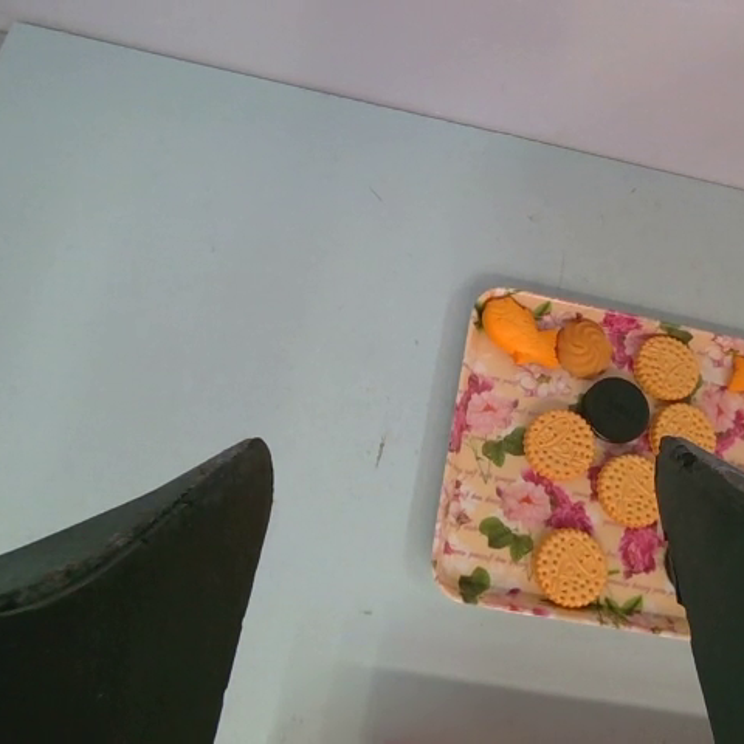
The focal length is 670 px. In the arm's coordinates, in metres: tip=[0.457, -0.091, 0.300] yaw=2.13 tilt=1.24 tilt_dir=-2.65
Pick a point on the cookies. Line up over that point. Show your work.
Cookies: pixel (626, 489)
Going straight down, the gripper lands at: (383, 560)
Gap right in the image ≈ 0.157 m
Gap up in the image ≈ 0.045 m
Image right, in the arm's axes = (cos(yaw), sin(yaw)) = (cos(2.13), sin(2.13)) = (-0.531, 0.848)
Image up, in the arm's axes = (-sin(yaw), cos(yaw)) = (-0.848, -0.531)
Move = gap right × image right + gap up × image up = 0.157 × (-0.531, 0.848) + 0.045 × (-0.848, -0.531) = (-0.122, 0.109) m
Goal = tip + move = (0.457, -0.091) + (-0.122, 0.109) = (0.335, 0.018) m
Length of the move = √((-0.122)² + 0.109²) = 0.164 m
Already lined up (within 0.02 m)? 0.164 ≥ 0.02, so no
